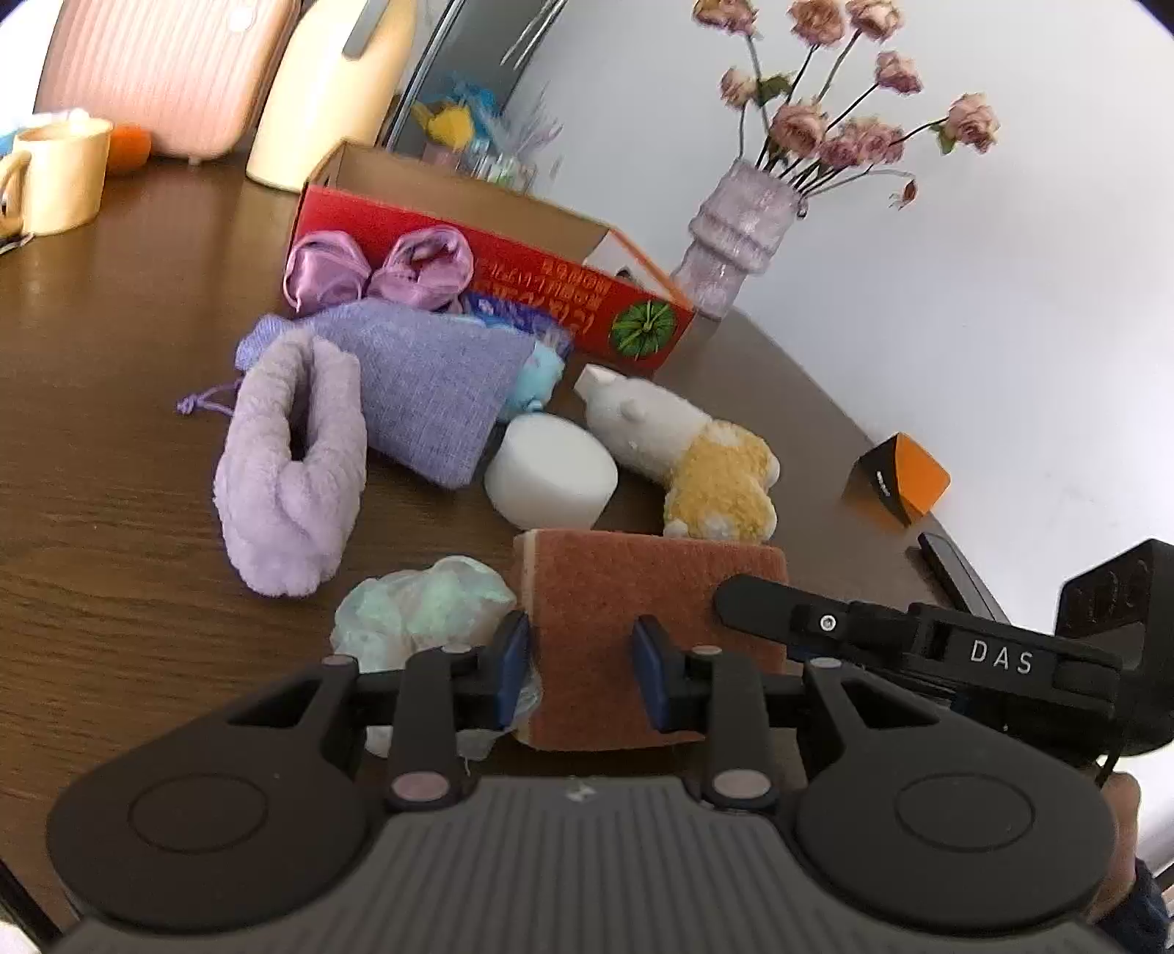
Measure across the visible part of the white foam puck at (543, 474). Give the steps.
Physical size ≈ 5.6 cm
Edges: (497, 451), (605, 506)
Size in pixels = √((605 − 497)² + (506 − 451)²) = 121 px
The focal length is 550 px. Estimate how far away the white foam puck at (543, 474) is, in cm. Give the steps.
Distance = focal length × physical size ÷ size in pixels = 550 × 5.6 ÷ 121 = 25.5 cm
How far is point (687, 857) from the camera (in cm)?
4.6
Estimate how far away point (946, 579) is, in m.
0.47
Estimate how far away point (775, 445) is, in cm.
50.3
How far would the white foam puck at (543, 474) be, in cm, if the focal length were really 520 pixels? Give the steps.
Distance = focal length × physical size ÷ size in pixels = 520 × 5.6 ÷ 121 = 24.1 cm
